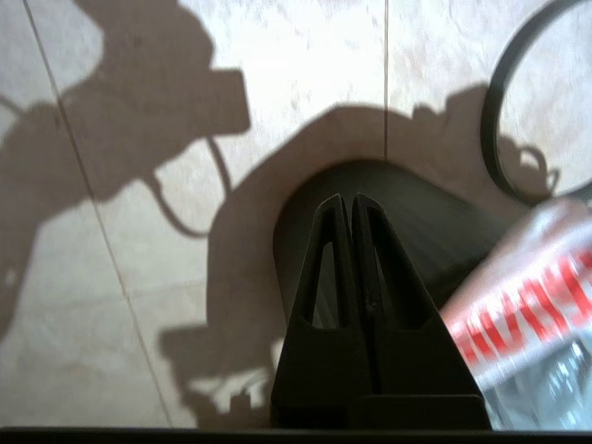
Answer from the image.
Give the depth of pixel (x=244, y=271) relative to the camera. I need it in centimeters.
46.6 cm
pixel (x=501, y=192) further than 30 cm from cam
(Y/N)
Y
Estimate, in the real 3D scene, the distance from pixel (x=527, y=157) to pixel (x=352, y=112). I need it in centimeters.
23.7 cm
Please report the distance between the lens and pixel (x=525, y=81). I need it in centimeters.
43.6 cm
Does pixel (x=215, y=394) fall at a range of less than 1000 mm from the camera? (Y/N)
Y
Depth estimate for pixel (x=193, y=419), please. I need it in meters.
0.548 m
